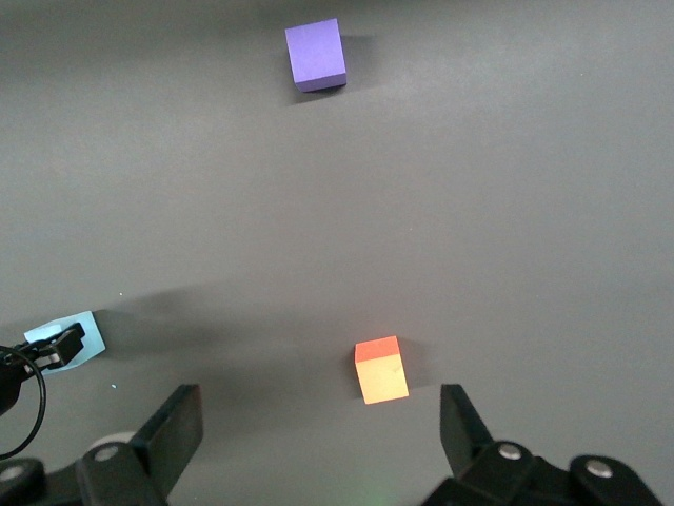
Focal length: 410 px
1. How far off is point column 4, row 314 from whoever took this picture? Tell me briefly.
Maybe 61.3 cm.
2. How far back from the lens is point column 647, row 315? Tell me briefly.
Around 57.2 cm.
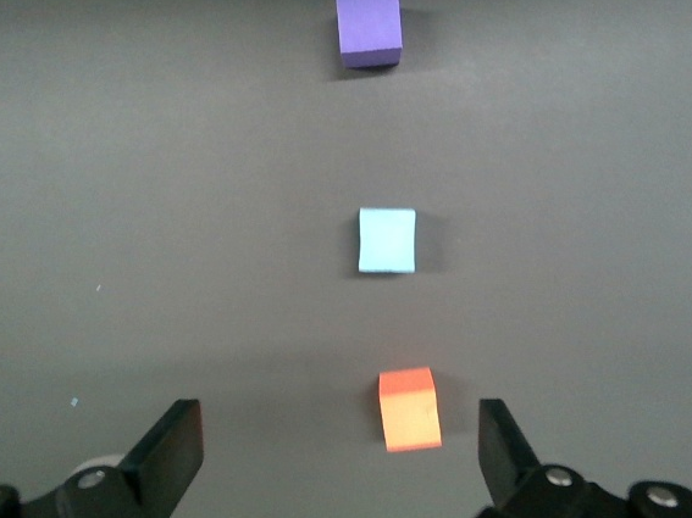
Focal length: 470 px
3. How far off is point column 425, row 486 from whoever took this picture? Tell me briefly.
Maybe 59.0 cm.
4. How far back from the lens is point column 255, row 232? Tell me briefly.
Around 55.4 cm.
